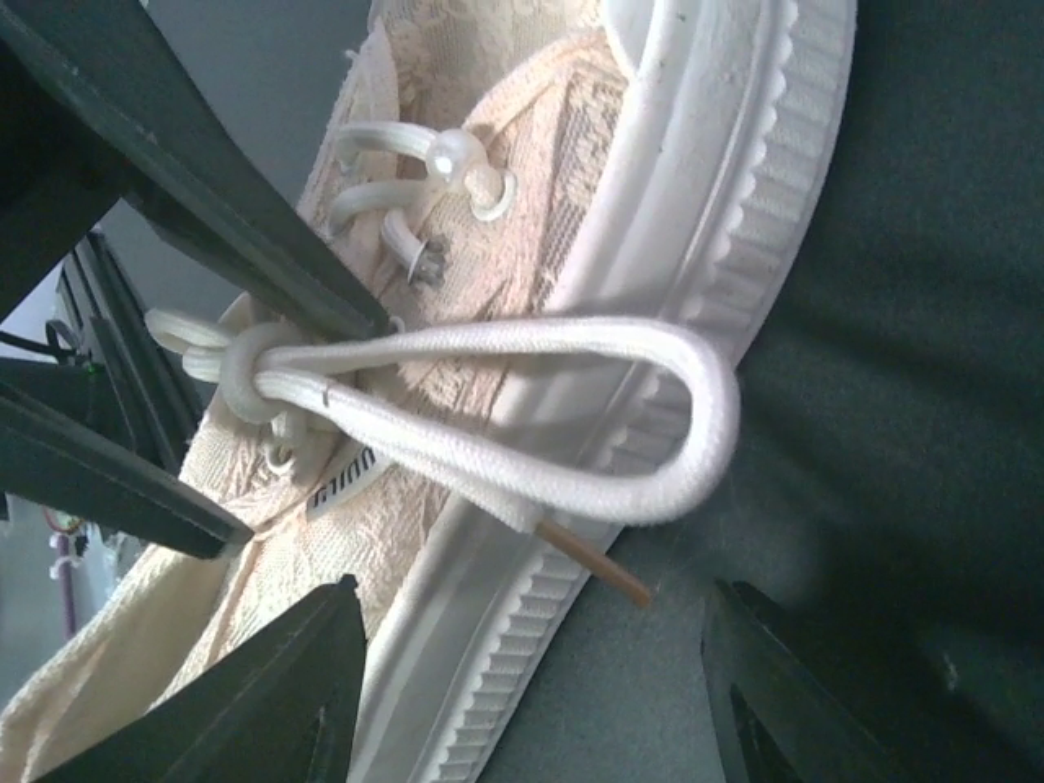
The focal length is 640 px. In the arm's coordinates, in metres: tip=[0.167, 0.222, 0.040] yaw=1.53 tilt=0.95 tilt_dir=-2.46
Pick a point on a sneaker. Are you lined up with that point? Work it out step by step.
Sneaker: pixel (548, 178)
Going straight down, the gripper lands at: (663, 596)
Gap right in the image ≈ 0.013 m, ignoring height (the point only appears left of the landing spot because of the viewpoint)
Gap up in the image ≈ 0.062 m
Image right, in the arm's axes = (cos(yaw), sin(yaw)) = (cos(1.53), sin(1.53)) = (0.041, 0.999)
Image up, in the arm's axes = (-sin(yaw), cos(yaw)) = (-0.999, 0.041)
Move = gap right · image right + gap up · image up = 0.013 · (0.041, 0.999) + 0.062 · (-0.999, 0.041) = (-0.061, 0.016) m
Goal = tip + move = (0.167, 0.222) + (-0.061, 0.016) = (0.106, 0.238) m
Length of the move = √((-0.061)² + 0.016²) = 0.063 m
Lined up (within 0.02 m)? 0.063 ≥ 0.02, so no
